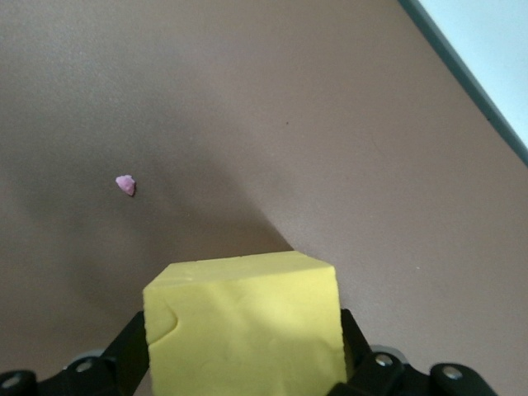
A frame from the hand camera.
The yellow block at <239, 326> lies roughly 66 mm from the fingertips.
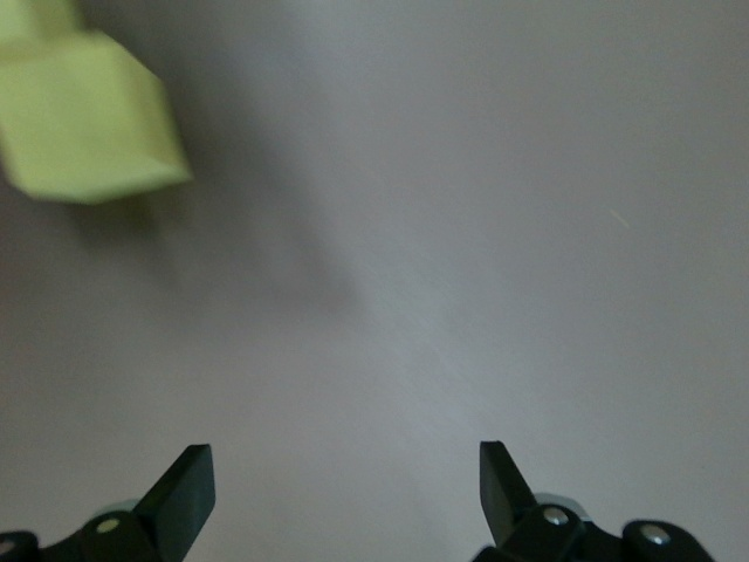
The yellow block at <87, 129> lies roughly 193 mm from the fingertips.
